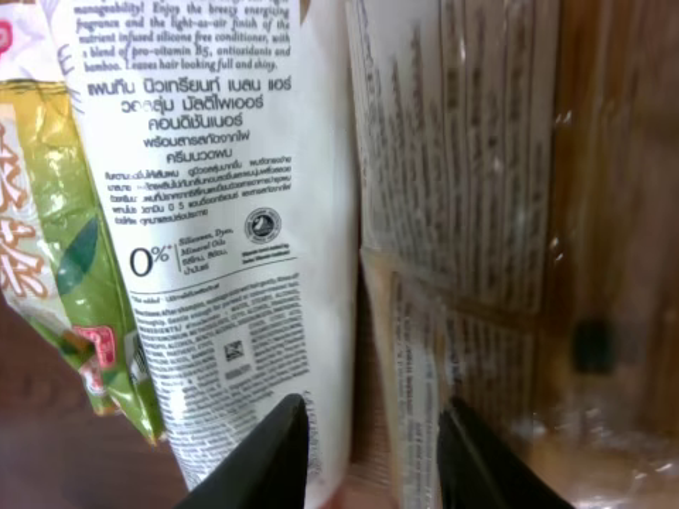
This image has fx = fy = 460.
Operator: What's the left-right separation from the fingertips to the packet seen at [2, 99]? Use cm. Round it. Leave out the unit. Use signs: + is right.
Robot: -8
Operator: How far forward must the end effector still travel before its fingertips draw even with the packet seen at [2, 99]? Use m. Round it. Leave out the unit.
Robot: 0.04
